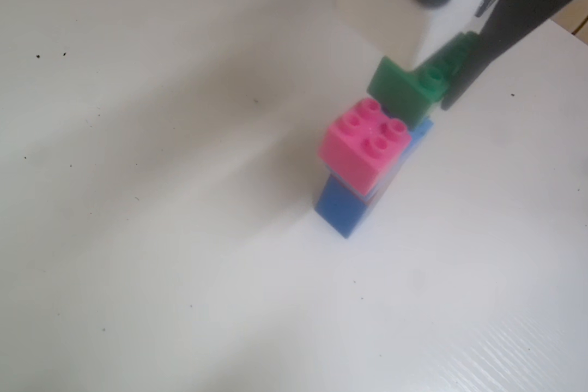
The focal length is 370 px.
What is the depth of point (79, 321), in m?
0.192
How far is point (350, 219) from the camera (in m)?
0.240
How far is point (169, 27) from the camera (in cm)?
31.1
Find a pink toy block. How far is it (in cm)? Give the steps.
Pixel: (367, 139)
Edges: (337, 119), (390, 168)
Apparent size = sqrt((390 - 337)^2 + (168 - 119)^2) = 72 px
Physical size: about 3.3 cm
Distance from the camera = focal length * physical size / apparent size = 370 * 3.3 / 72 = 17.0 cm
